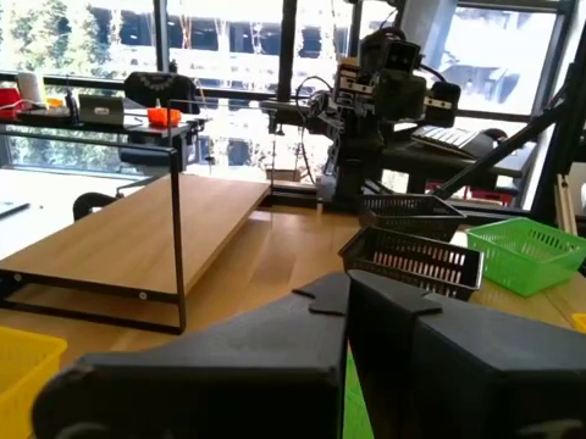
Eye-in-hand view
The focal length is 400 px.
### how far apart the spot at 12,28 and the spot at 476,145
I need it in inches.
126.0

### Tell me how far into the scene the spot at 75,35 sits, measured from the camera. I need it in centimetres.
280.6

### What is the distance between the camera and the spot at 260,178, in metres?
0.862

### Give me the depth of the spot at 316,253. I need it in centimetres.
57.8

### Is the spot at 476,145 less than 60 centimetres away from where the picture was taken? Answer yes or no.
no

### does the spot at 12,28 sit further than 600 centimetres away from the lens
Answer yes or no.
no

